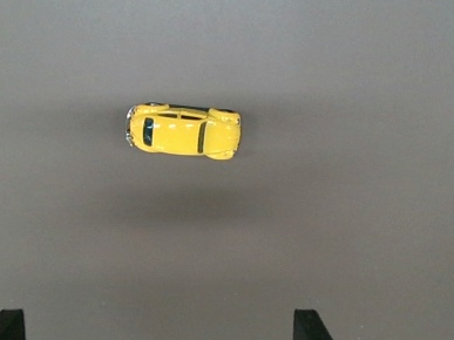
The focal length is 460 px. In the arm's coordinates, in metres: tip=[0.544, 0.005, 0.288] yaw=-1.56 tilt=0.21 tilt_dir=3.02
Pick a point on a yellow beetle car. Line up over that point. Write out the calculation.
Yellow beetle car: at (158, 128)
Going straight down, the gripper lands at: (186, 131)
Error right in the picture ≈ -0.025 m
Error up in the picture ≈ 0.002 m
Picture right, in the arm's axes = (cos(yaw), sin(yaw)) = (cos(-1.56), sin(-1.56)) = (0.011, -1.000)
Picture up, in the arm's axes = (-sin(yaw), cos(yaw)) = (1.000, 0.011)
Move = error right × picture right + error up × picture up = -0.025 × (0.011, -1.000) + 0.002 × (1.000, 0.011) = (0.002, 0.025) m
Target = tip + move = (0.544, 0.005) + (0.002, 0.025) = (0.546, 0.030) m
Length of the move = √(0.002² + 0.025²) = 0.025 m
Lined up to begin with (within 0.02 m)? 0.025 ≥ 0.02, so no
